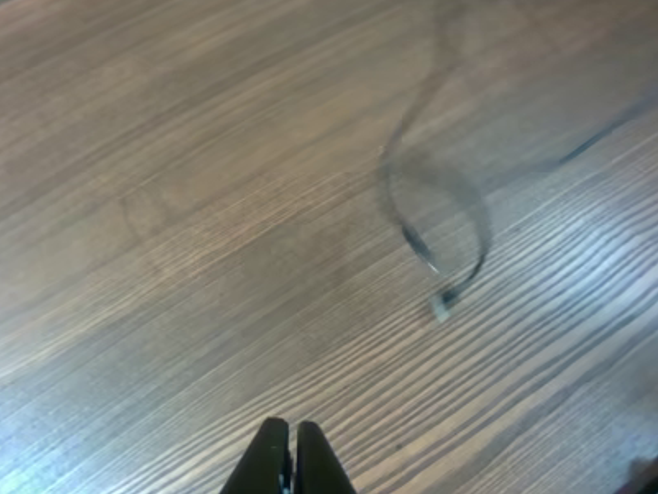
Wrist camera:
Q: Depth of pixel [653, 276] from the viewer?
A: Around 499 millimeters.
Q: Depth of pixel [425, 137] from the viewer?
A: Around 535 millimeters.
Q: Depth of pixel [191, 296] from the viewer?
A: Around 461 millimeters.
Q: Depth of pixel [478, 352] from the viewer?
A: Around 463 millimeters.
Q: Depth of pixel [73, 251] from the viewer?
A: Around 467 millimeters.
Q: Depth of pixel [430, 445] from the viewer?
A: Around 432 millimeters.
